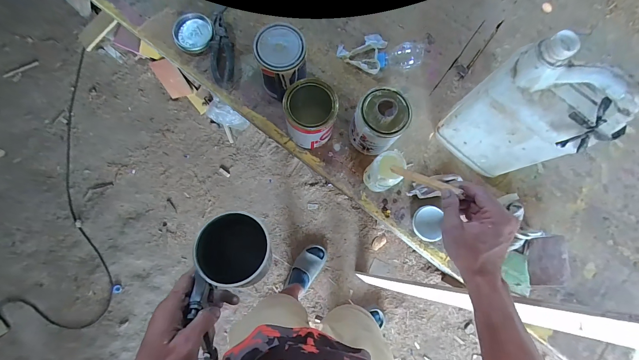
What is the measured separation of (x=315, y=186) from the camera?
145.3 centimetres

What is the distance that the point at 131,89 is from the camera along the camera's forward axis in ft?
5.032

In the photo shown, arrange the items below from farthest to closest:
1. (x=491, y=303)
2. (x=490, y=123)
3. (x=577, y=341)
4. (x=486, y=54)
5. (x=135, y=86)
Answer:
1. (x=135, y=86)
2. (x=486, y=54)
3. (x=577, y=341)
4. (x=490, y=123)
5. (x=491, y=303)

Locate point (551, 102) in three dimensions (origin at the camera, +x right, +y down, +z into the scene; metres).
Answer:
(0.350, -0.117, 0.422)

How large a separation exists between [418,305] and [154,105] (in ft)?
5.681

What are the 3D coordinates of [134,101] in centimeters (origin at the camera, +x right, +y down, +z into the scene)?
(-100.7, -42.9, 151.9)

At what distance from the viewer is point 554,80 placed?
408mm

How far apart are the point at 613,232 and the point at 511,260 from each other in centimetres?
26.0

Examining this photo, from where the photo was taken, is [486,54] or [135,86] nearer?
[486,54]

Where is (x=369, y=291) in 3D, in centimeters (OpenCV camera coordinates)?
(25.3, 56.2, 141.0)

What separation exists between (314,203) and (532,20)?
1.082m

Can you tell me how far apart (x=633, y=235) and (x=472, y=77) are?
20.82 inches

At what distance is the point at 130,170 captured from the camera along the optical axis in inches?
58.85

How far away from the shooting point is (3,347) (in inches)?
51.68

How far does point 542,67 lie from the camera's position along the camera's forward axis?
0.400 m

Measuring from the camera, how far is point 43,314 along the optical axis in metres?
1.362

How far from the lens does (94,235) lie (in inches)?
55.91

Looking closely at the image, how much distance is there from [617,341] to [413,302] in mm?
1216

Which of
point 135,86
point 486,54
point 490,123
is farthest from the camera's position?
point 135,86

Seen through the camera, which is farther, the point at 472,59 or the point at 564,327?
the point at 564,327

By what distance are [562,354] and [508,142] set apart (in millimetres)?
489

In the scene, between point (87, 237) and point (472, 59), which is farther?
point (87, 237)

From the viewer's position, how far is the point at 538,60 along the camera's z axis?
39.9 cm
